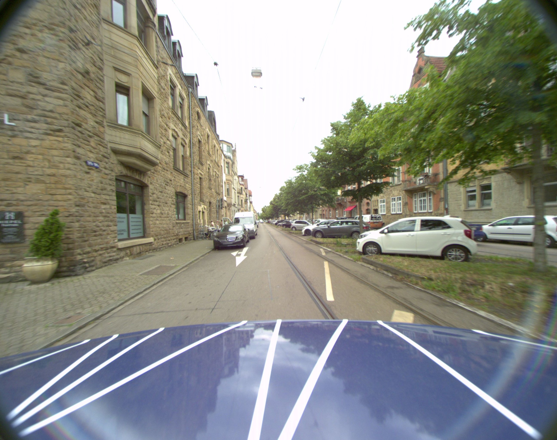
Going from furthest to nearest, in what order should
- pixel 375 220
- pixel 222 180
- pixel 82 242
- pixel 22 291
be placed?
pixel 222 180
pixel 375 220
pixel 82 242
pixel 22 291

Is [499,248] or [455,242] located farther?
[499,248]

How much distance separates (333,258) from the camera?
8125 mm

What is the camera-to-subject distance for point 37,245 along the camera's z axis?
4914 mm

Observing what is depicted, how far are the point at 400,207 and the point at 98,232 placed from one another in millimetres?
26651

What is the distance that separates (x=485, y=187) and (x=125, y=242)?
26.9 meters

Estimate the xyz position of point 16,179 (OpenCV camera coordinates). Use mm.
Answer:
(-6776, -1088, 5032)

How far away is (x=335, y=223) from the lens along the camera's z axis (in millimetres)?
13909

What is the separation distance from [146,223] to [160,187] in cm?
233

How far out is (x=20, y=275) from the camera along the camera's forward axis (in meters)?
5.05

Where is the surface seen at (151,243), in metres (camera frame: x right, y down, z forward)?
(-6.16, 1.02, 9.44)

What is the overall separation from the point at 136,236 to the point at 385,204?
88.8 ft

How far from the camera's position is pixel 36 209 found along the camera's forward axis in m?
5.20

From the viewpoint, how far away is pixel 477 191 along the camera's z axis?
49.5 feet

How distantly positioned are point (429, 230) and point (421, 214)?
16444mm

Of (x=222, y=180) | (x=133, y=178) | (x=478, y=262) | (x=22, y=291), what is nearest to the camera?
(x=22, y=291)

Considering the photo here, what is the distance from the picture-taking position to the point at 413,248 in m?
6.58

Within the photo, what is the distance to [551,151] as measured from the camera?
4.56 meters

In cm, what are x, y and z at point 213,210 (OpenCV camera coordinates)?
(-721, -130, 2124)

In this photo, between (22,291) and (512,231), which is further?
(512,231)

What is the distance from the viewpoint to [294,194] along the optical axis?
1979 cm

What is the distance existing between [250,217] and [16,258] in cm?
1373

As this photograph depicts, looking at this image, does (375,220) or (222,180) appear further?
(222,180)
